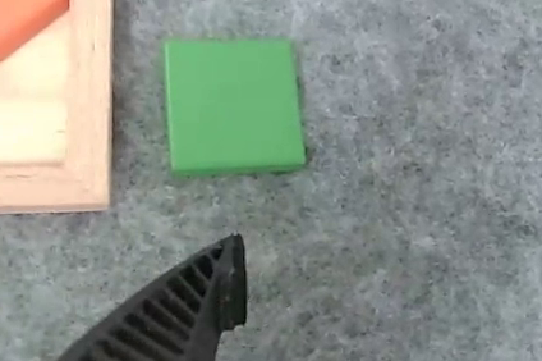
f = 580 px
Width of the green square please. Give it in inches. -> About 1.4 in
